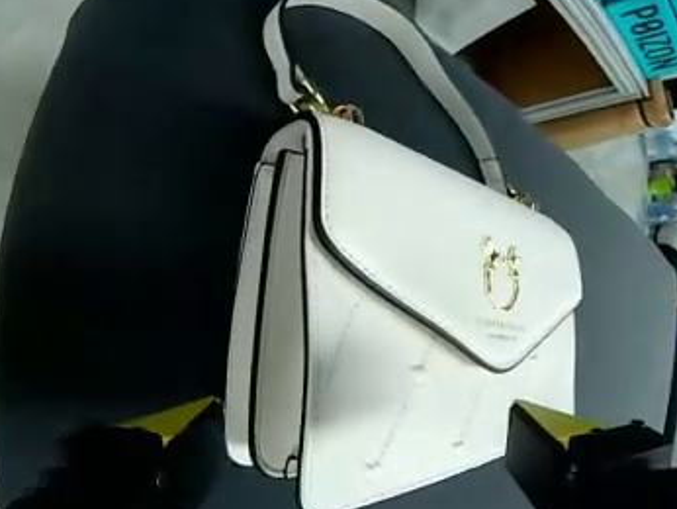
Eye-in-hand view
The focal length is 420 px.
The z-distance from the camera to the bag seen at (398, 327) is 129mm.
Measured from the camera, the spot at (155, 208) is 150mm away.
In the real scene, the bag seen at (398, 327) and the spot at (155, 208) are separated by 101mm, point to point.
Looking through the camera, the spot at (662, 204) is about 3368mm away.
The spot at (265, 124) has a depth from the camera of 180mm.
